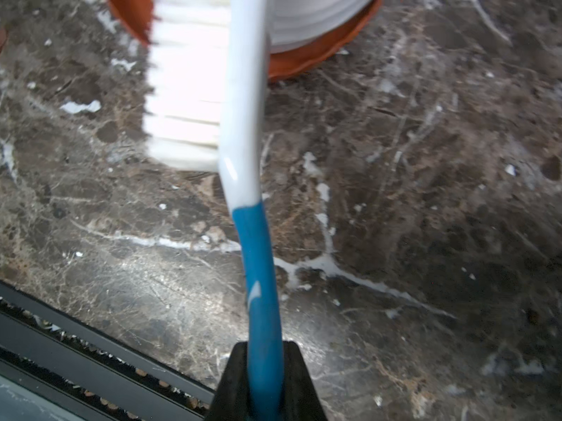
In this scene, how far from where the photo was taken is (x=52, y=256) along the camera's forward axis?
0.16m

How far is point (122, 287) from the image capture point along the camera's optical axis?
163mm

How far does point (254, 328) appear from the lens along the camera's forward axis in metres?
0.07

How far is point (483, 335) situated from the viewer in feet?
0.59

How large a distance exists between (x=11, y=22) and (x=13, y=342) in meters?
0.23

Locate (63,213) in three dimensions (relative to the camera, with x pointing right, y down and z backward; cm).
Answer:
(-16.2, 0.2, -16.3)

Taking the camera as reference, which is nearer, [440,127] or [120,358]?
[120,358]

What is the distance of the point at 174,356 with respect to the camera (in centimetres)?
16.4

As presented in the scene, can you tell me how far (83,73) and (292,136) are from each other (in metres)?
0.16

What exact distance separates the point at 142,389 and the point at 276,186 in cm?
16.8

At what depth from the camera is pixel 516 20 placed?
19.3 cm

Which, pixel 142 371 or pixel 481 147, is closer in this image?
pixel 142 371

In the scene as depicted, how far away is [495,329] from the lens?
0.594 feet

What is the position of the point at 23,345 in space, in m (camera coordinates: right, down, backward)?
(-0.190, 0.093, -0.156)

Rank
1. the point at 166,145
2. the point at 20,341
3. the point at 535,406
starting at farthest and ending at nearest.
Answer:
the point at 535,406 → the point at 20,341 → the point at 166,145

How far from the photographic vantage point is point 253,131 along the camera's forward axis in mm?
70

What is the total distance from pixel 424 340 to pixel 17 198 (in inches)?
12.39
